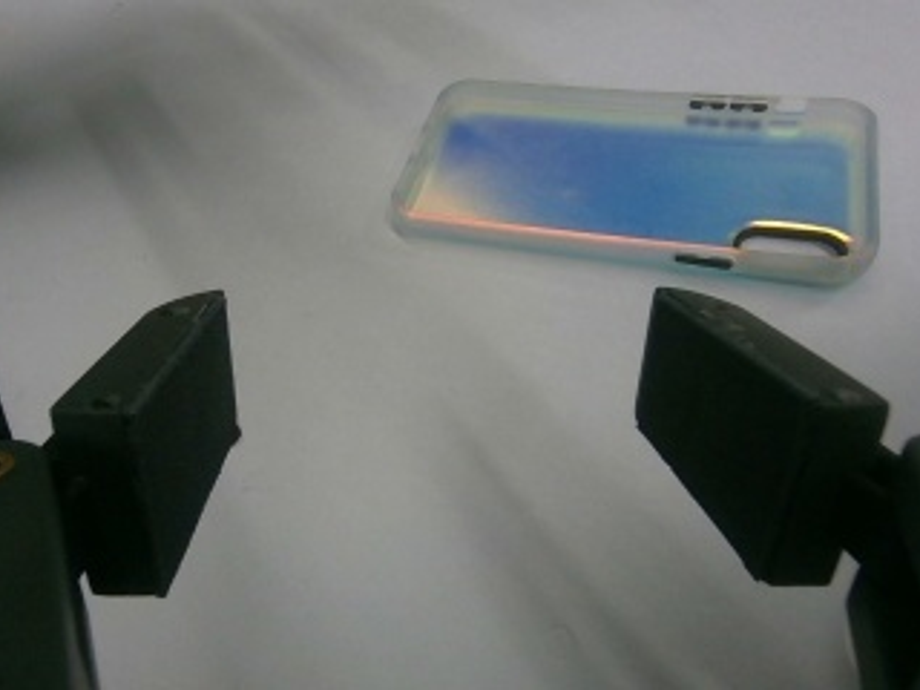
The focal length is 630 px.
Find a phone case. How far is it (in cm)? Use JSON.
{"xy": [645, 173], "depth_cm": 21.4}
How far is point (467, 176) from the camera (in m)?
0.232
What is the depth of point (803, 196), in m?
0.194
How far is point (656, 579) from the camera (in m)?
0.144
